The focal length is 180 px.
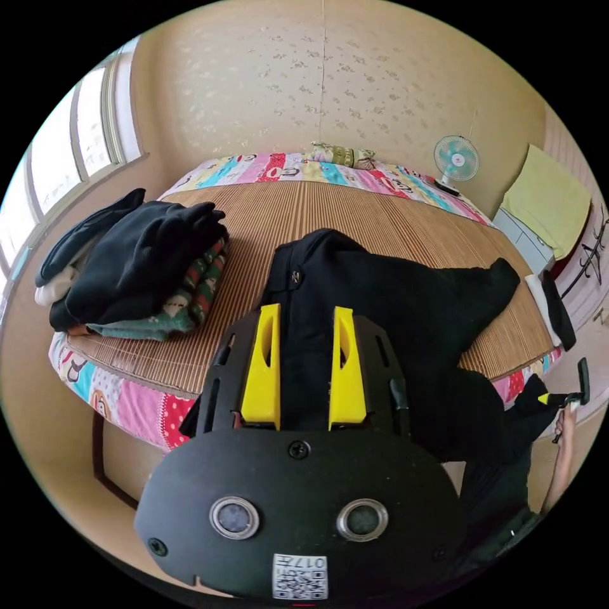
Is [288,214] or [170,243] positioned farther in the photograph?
[288,214]

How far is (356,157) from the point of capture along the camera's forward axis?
0.927m

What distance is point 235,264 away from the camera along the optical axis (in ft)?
1.211

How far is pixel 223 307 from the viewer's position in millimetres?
305

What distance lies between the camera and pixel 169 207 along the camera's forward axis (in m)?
0.283

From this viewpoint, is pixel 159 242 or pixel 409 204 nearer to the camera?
pixel 159 242

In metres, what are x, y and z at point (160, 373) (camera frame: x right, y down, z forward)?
(-0.243, 0.105, 0.230)

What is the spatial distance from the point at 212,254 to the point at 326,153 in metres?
1.141

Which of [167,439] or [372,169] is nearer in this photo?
[167,439]

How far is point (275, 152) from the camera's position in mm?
1043

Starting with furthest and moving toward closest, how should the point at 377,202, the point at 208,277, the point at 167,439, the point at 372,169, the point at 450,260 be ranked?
the point at 372,169 > the point at 377,202 > the point at 450,260 > the point at 208,277 > the point at 167,439

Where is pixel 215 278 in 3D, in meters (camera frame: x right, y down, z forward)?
(-0.173, -0.061, 0.316)

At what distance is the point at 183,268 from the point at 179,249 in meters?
0.029

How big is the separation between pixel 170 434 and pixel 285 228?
51.1cm

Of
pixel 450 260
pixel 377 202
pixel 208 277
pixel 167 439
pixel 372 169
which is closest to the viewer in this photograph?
pixel 167 439

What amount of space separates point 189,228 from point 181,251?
0.051 meters

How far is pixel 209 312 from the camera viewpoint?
0.981 ft

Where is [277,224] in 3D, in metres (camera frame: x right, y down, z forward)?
(-0.078, -0.236, 0.460)

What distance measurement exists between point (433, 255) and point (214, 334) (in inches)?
23.75

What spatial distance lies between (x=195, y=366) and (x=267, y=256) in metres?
0.266

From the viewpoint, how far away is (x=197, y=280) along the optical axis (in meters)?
0.272

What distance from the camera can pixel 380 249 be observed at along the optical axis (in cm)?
43.4

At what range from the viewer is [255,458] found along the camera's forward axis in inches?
1.70
